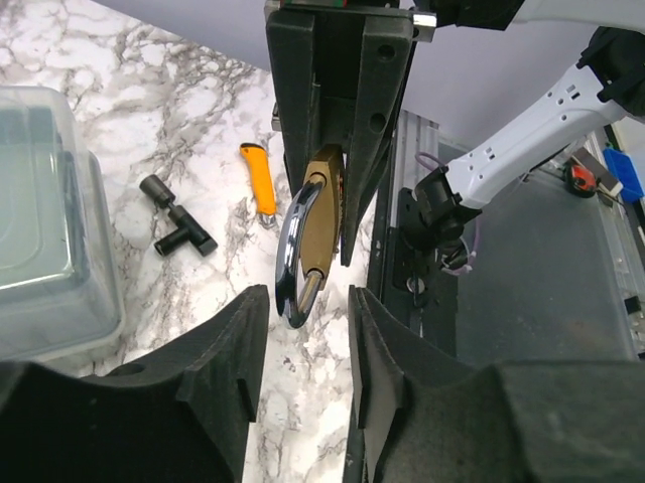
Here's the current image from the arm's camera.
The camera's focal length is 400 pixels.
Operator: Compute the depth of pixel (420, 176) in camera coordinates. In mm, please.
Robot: 745 mm
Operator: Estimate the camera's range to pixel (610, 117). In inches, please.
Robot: 16 in
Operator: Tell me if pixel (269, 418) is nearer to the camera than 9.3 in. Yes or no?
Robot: no
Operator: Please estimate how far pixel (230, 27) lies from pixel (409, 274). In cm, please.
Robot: 54 cm
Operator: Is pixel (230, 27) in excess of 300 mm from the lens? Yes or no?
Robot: yes
